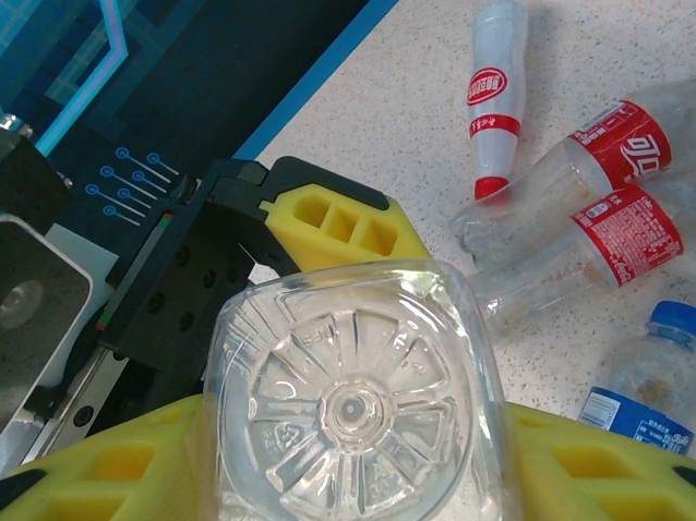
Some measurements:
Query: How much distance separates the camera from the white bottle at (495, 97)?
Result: around 15.4 inches
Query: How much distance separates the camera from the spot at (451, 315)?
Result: around 3.9 inches
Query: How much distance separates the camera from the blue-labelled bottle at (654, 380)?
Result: around 11.4 inches
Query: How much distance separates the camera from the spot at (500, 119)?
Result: around 15.3 inches
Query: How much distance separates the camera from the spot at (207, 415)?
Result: around 3.2 inches
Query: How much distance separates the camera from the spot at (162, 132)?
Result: around 24.8 inches
